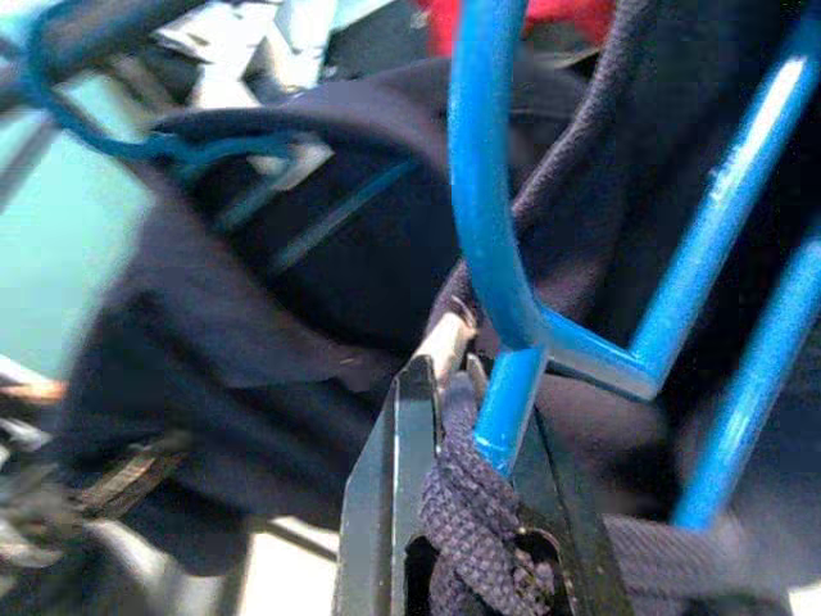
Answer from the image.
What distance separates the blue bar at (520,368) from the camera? About 0.07 meters.
